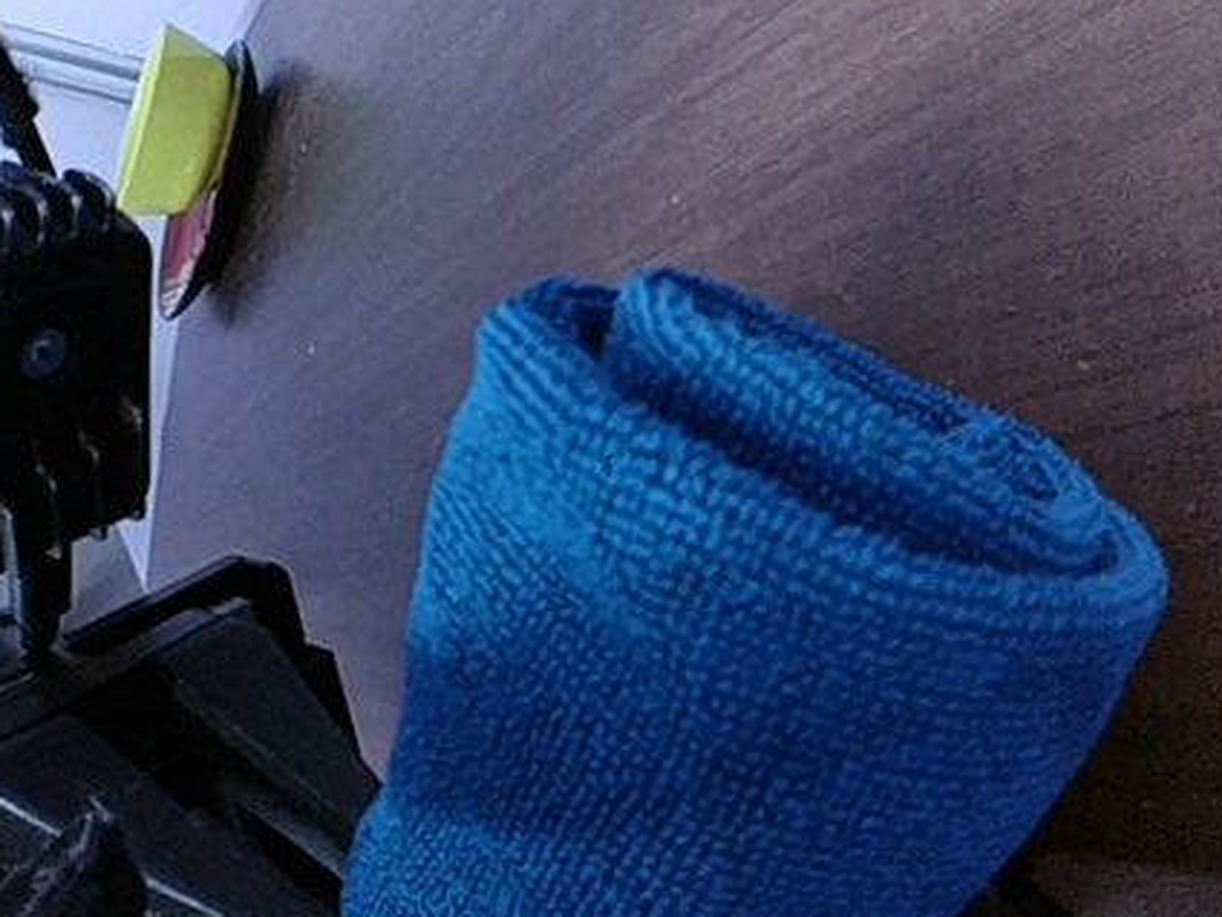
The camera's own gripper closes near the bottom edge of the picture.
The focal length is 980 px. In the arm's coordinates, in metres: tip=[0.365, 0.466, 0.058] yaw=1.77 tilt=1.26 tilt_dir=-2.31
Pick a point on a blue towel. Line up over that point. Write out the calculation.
Blue towel: at (776, 632)
Where the gripper would land: (802, 848)
Offset right in the image ≈ 0.049 m (measured in the arm's xy plane; from this camera angle, the point appears left of the landing spot)
Offset up in the image ≈ 0.018 m
Image right, in the arm's axes = (cos(yaw), sin(yaw)) = (cos(1.77), sin(1.77)) = (-0.198, 0.980)
Image up, in the arm's axes = (-sin(yaw), cos(yaw)) = (-0.980, -0.198)
Move = offset right · image right + offset up · image up = 0.049 · (-0.198, 0.980) + 0.018 · (-0.980, -0.198) = (-0.027, 0.044) m
Target = tip + move = (0.365, 0.466) + (-0.027, 0.044) = (0.338, 0.510) m
Length of the move = √((-0.027)² + 0.044²) = 0.052 m
Lined up before the move (within 0.02 m)? 0.052 ≥ 0.02, so no
